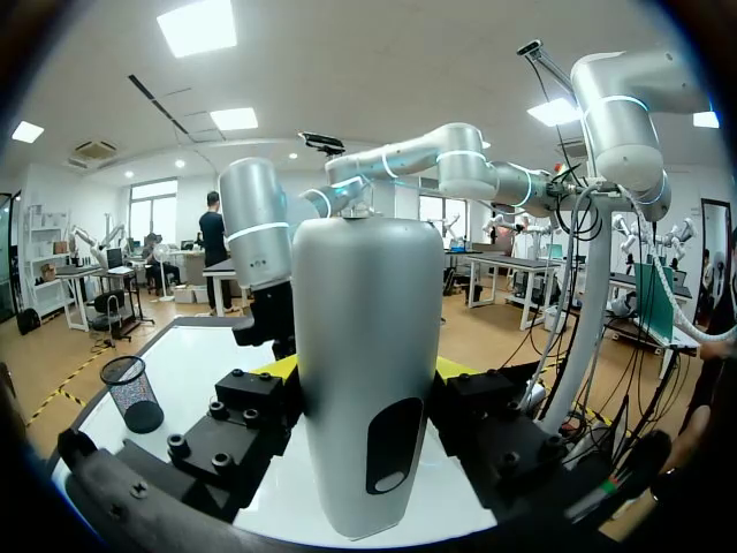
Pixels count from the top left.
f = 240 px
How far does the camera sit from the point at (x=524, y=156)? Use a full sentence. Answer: Measured from the camera, the point at (x=524, y=156) is 140.9 in away.
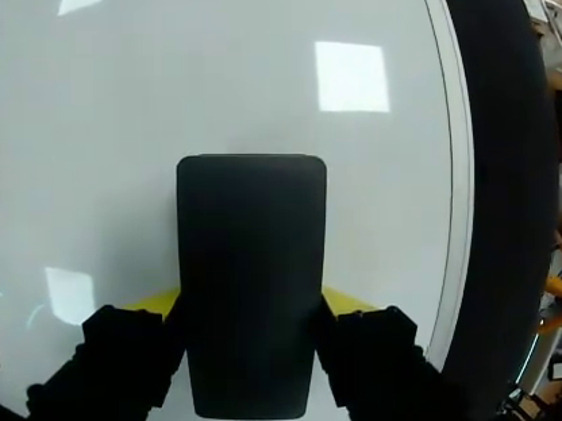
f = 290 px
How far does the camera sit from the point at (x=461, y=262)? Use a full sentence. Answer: Measured from the camera, the point at (x=461, y=262) is 5.5 in away.
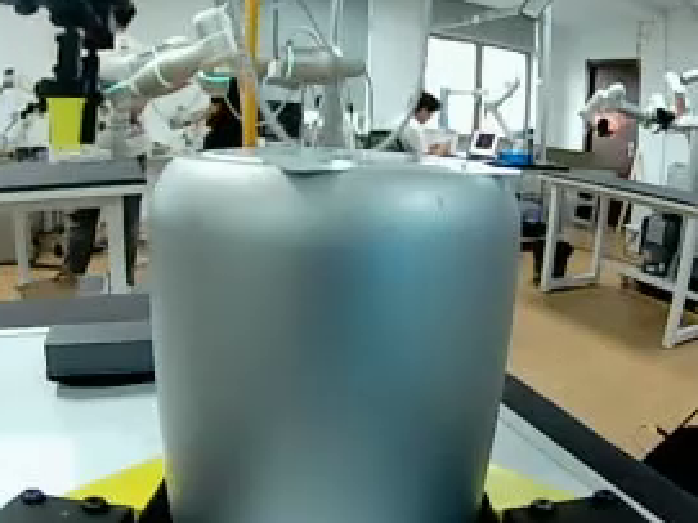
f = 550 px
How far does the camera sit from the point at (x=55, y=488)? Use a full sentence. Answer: Measured from the camera, the point at (x=55, y=488) is 9.9 in away.
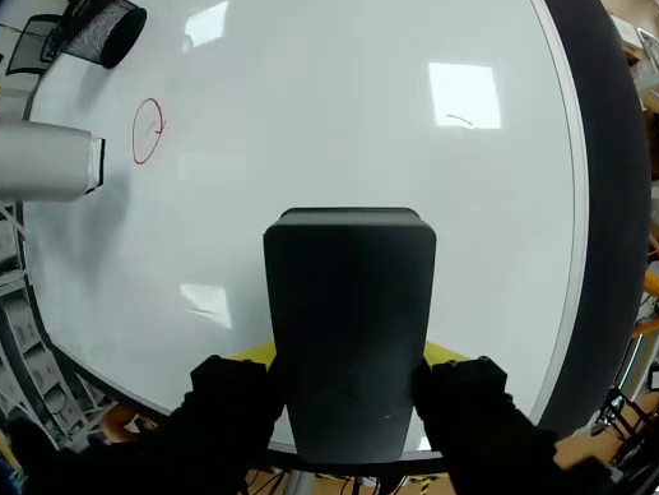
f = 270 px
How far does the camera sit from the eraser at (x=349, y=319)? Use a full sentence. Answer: Measured from the camera, the eraser at (x=349, y=319) is 3.1 in away.
